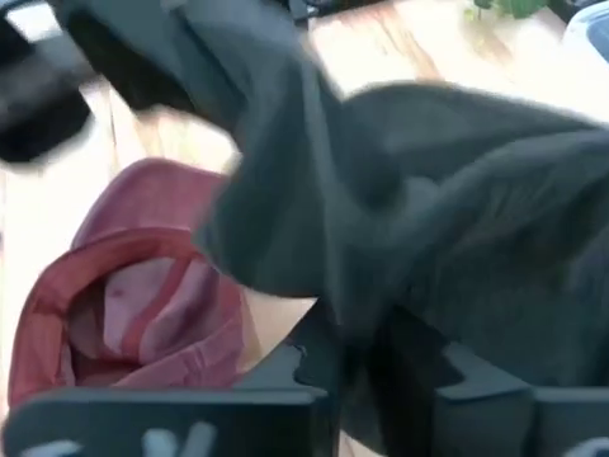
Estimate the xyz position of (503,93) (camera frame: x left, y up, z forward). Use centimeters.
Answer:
(-23.0, 15.6, 47.0)

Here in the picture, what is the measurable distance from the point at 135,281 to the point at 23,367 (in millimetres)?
102

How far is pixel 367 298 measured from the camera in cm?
9.1

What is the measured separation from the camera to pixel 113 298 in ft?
1.150

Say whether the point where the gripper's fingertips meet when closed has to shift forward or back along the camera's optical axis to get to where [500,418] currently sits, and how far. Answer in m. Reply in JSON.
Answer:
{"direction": "back", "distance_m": 0.067}

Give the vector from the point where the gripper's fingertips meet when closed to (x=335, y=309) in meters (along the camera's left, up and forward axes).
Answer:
(0.007, 0.002, -0.022)

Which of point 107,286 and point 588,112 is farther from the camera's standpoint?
point 588,112

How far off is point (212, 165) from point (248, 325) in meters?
0.180

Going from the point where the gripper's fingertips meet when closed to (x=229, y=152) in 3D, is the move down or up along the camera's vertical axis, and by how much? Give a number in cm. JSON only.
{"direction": "up", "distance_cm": 10.1}

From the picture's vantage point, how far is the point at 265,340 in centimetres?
34.7

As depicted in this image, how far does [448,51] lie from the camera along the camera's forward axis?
1.669ft

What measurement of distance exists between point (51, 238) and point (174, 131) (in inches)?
6.60

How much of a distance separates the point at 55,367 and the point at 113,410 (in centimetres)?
33.0

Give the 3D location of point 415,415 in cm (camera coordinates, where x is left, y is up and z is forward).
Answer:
(-1.8, -3.0, 6.6)

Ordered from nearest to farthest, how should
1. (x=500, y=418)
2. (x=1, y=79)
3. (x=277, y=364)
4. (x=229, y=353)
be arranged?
(x=500, y=418) < (x=277, y=364) < (x=1, y=79) < (x=229, y=353)

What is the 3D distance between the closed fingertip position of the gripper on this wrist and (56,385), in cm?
28.7

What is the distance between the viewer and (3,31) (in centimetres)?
15.3

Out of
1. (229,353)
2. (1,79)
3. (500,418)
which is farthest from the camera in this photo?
(229,353)

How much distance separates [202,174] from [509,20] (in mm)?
444

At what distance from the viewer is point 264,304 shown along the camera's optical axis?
1.195 feet

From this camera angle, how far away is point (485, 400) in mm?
45

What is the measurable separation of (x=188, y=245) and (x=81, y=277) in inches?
3.57

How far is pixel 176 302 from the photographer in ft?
1.157

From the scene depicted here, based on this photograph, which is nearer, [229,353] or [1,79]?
[1,79]

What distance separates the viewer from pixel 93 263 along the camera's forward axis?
0.349m

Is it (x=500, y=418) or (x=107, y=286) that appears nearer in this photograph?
(x=500, y=418)

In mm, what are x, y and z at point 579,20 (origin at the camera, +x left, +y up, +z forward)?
(-206, 156, 302)
